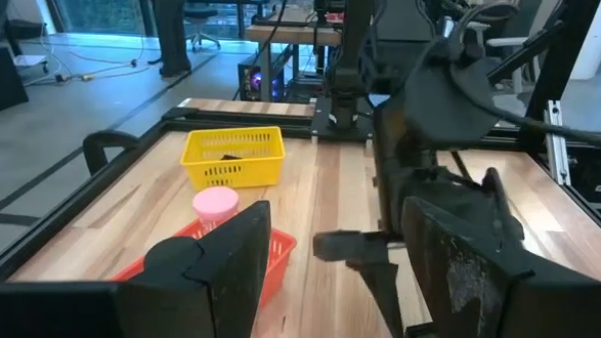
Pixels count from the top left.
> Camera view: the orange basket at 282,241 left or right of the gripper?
left
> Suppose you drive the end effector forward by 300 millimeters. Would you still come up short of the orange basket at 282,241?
nope
